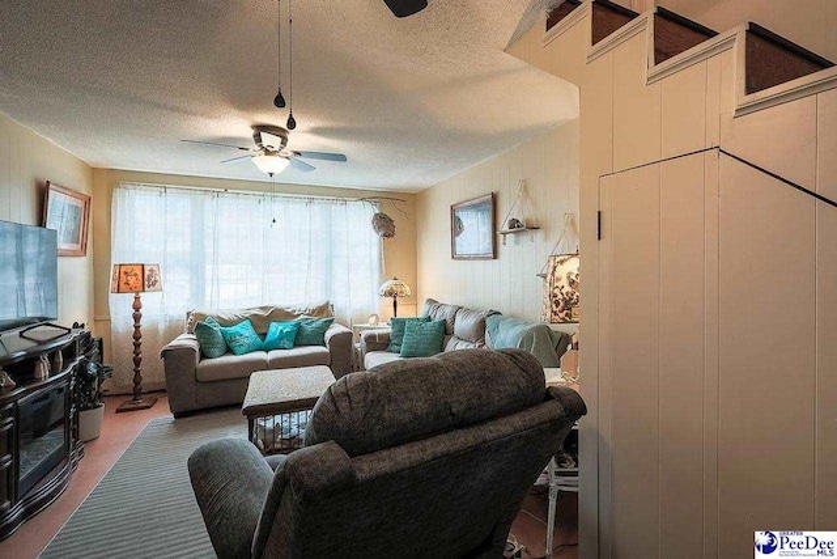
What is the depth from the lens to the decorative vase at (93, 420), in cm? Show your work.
Opposite edges: (103, 403), (83, 442)
Real size across the line of sight ≈ 34.9 cm
Size in the image = √((103 - 83)² + (442 - 403)²) = 44 px
Focal length ≈ 390 px
Distance from the camera = focal length × real size / size in the image = 390 × 34.9 / 44 = 309.3 cm
